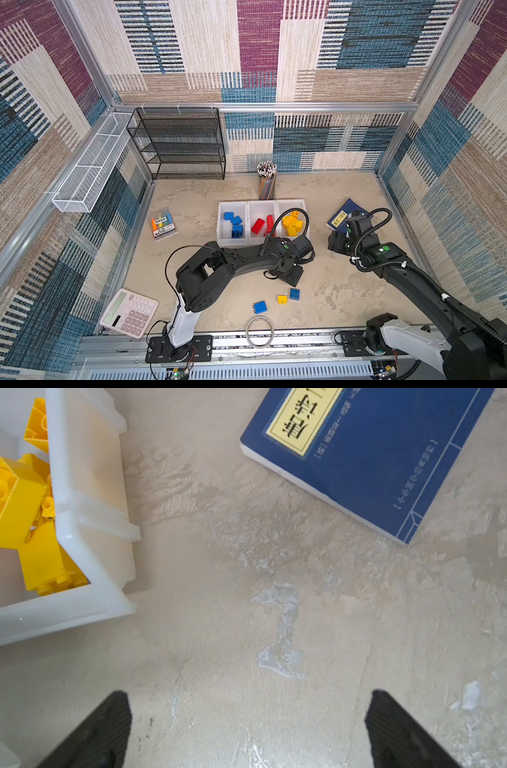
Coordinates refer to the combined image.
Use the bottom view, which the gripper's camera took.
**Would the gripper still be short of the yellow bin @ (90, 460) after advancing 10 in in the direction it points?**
no

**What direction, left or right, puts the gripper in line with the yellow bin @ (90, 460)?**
left

